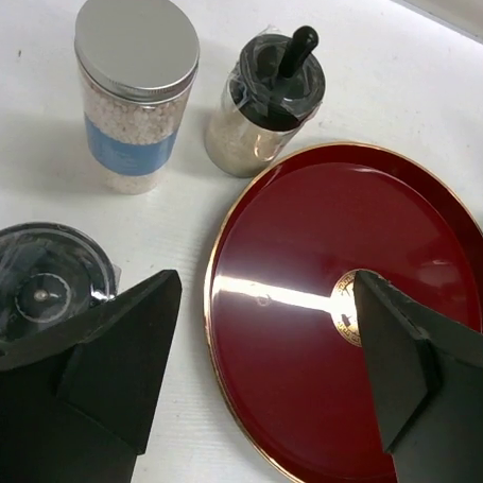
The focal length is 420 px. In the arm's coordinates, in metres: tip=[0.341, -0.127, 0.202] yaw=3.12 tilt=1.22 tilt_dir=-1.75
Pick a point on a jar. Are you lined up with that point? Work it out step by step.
Jar: pixel (136, 42)
Spot straight below the gripper: (177, 324)
Offset right in the image ≈ -0.055 m
Offset up in the image ≈ 0.119 m
Image right, in the arm's axes = (cos(yaw), sin(yaw)) = (cos(3.12), sin(3.12)) = (-1.000, 0.022)
Image up, in the arm's axes = (-sin(yaw), cos(yaw)) = (-0.022, -1.000)
Move = offset right * image right + offset up * image up = -0.055 * (-1.000, 0.022) + 0.119 * (-0.022, -1.000) = (0.052, -0.120) m
Goal = tip + move = (0.341, -0.127) + (0.052, -0.120) = (0.393, -0.247) m
Distance to move = sqrt(0.052^2 + (-0.120)^2) = 0.131 m
Lined up (within 0.02 m)? 0.131 >= 0.02, so no
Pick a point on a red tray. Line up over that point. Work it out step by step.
Red tray: pixel (337, 209)
Spot straight below the gripper: (177, 324)
Offset right in the image ≈ 0.138 m
Offset up in the image ≈ 0.110 m
Image right, in the arm's axes = (cos(yaw), sin(yaw)) = (cos(3.12), sin(3.12)) = (-1.000, 0.022)
Image up, in the arm's axes = (-sin(yaw), cos(yaw)) = (-0.022, -1.000)
Move = offset right * image right + offset up * image up = 0.138 * (-1.000, 0.022) + 0.110 * (-0.022, -1.000) = (-0.140, -0.107) m
Goal = tip + move = (0.341, -0.127) + (-0.140, -0.107) = (0.201, -0.234) m
Distance to move = sqrt((-0.140)^2 + (-0.107)^2) = 0.176 m
Lined up before the move (within 0.02 m)? 0.176 >= 0.02, so no
